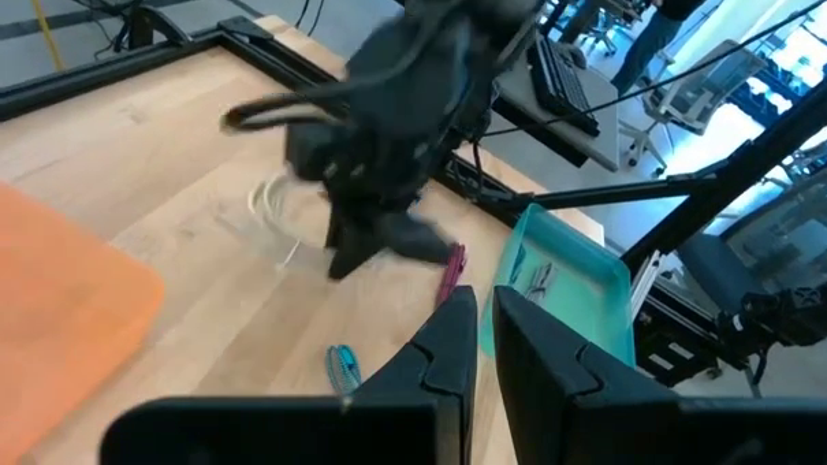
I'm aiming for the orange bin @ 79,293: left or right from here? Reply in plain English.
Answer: With respect to the fingers, the orange bin @ 79,293 is located on the left.
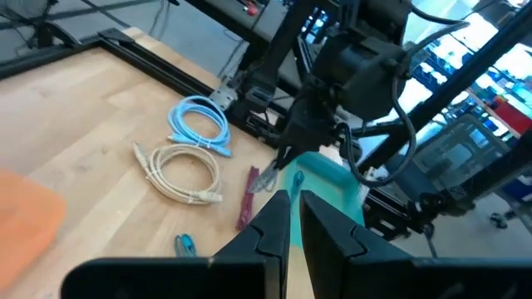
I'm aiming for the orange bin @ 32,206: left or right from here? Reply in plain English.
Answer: With respect to the fingers, the orange bin @ 32,206 is located on the left.
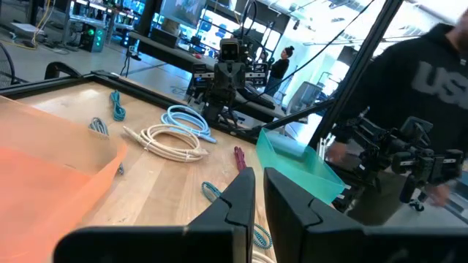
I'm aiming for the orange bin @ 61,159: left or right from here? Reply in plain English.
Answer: With respect to the fingers, the orange bin @ 61,159 is located on the left.
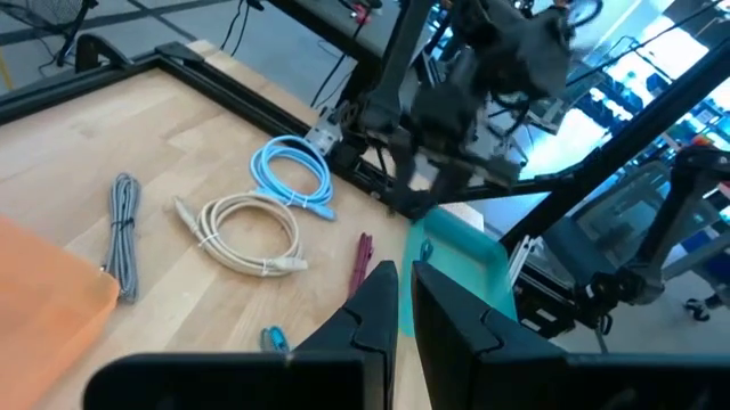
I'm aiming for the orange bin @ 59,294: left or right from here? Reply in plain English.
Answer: With respect to the fingers, the orange bin @ 59,294 is located on the left.
